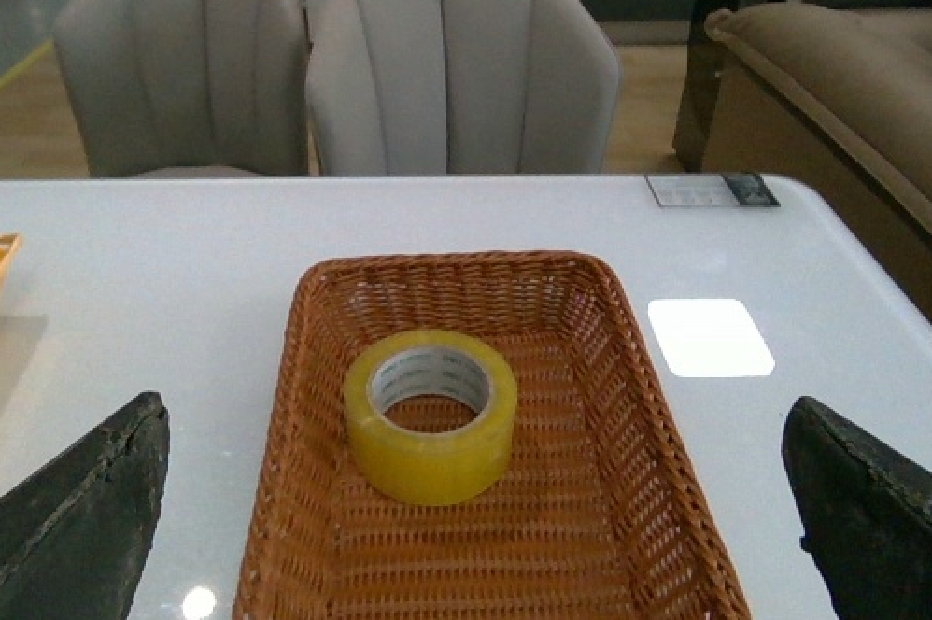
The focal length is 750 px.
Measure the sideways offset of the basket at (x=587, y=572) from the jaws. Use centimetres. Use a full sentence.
Relative to the jaws, the side-to-side position of the basket at (x=587, y=572) is 9.2 centimetres right.
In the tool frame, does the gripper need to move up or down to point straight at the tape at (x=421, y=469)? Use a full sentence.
In the tool frame, pointing straight at the tape at (x=421, y=469) requires the gripper to move down.
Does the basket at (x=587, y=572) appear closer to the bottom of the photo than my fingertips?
Yes.
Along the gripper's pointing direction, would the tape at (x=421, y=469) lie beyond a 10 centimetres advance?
yes
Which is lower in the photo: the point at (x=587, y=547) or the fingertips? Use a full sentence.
The point at (x=587, y=547) is lower in the photo.
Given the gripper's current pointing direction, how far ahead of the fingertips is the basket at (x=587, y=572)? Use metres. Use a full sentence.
Along where the gripper points, the separation between its tips and the basket at (x=587, y=572) is 0.203 metres.
